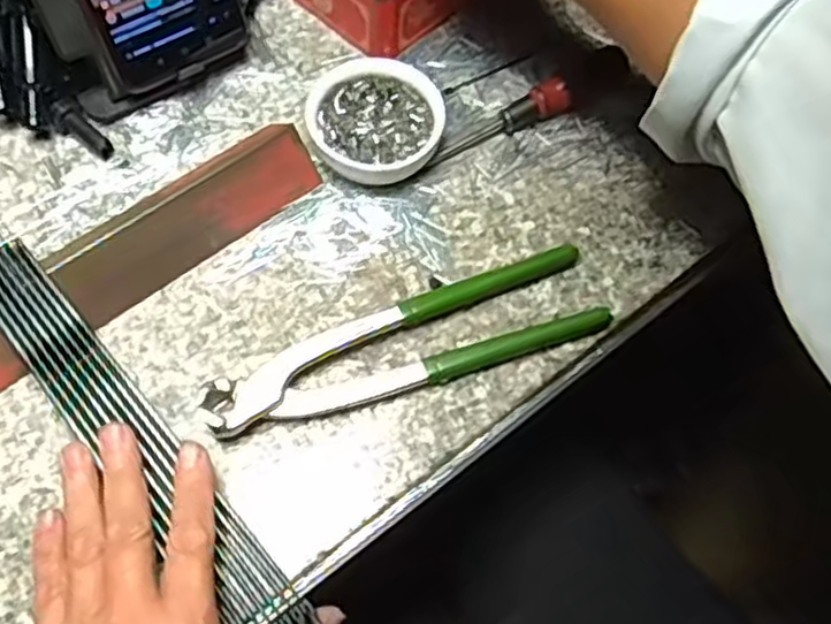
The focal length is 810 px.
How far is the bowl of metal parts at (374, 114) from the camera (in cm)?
43.7
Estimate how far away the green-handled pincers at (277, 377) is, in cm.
39.0
